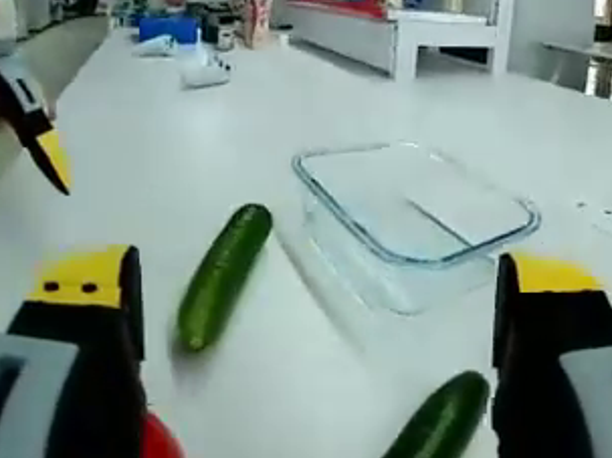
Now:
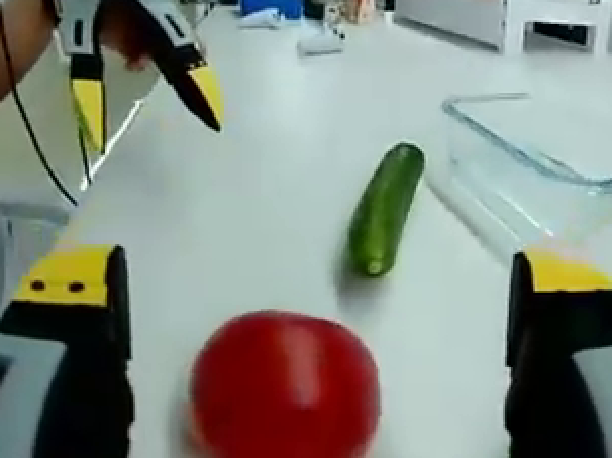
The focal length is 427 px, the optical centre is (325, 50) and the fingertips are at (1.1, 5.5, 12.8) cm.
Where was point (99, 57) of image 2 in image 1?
out of view
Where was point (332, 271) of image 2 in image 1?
[169, 337]
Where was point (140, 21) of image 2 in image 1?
out of view
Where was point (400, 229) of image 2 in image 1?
[236, 296]
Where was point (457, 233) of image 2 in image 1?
[299, 299]
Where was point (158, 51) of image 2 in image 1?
[13, 115]
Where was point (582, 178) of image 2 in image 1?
[420, 257]
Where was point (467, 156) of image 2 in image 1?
[318, 215]
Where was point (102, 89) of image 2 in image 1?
out of view
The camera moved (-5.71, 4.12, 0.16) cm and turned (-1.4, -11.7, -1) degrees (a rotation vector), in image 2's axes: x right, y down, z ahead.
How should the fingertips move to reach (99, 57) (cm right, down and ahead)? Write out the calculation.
In image 1: out of view, so can't triangulate
Depth ≈ 26.7 cm
Right of the camera ≈ -15.7 cm
Down from the camera ≈ 0.5 cm
From the fingertips = (right, down, depth) - fingertips = (-15.7, 0.5, 26.7) - (1.1, 5.5, 12.8) = (-16.8, -5.0, 13.9) cm
Would closing now pinch that exact spot? no
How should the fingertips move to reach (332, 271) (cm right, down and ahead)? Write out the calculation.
In image 1: (169, 337)
Lens distortion: too large to triangulate
Depth ≈ 22.2 cm
Right of the camera ≈ 0.4 cm
Down from the camera ≈ 12.7 cm
From the fingertips = (right, down, depth) - fingertips = (0.4, 12.7, 22.2) - (1.1, 5.5, 12.8) = (-0.7, 7.2, 9.4) cm
Would closing now pinch that exact spot? no
